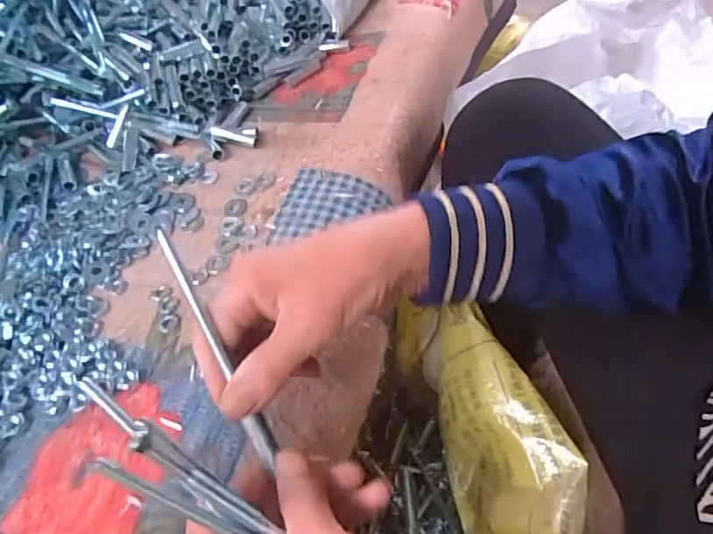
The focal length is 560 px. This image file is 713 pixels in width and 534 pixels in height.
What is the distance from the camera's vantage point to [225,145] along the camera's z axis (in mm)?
504

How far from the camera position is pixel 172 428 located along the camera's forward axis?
32.2cm

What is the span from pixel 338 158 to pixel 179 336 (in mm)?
198

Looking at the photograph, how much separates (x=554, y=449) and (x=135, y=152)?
1.421 ft

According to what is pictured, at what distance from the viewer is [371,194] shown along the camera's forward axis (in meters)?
0.451

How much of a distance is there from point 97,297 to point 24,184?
160 millimetres

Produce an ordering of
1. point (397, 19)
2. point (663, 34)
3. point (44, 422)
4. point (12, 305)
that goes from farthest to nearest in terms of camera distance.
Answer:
point (663, 34) > point (397, 19) > point (12, 305) > point (44, 422)

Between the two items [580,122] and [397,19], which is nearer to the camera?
[580,122]

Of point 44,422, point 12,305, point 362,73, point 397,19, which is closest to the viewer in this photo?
point 44,422

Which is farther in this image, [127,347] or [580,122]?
[580,122]

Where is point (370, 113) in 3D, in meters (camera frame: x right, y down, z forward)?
(0.012, -0.141, 0.513)

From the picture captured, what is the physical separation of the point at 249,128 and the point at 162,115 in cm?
8.2

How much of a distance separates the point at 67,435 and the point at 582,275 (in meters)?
0.311

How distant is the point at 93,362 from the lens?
36.0 centimetres

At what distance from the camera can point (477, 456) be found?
1.458 ft

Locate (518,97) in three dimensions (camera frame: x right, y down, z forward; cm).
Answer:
(14.2, -14.9, 49.0)

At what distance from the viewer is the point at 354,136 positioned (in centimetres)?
49.0

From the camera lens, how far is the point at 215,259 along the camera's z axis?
0.418 meters

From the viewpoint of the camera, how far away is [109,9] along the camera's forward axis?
56.4 cm

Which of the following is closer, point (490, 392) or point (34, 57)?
point (490, 392)

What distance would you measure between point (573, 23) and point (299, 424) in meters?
0.529

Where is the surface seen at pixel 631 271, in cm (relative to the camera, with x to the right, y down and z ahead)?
(15.6, 0.3, 31.7)

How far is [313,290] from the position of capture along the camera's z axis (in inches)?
10.61
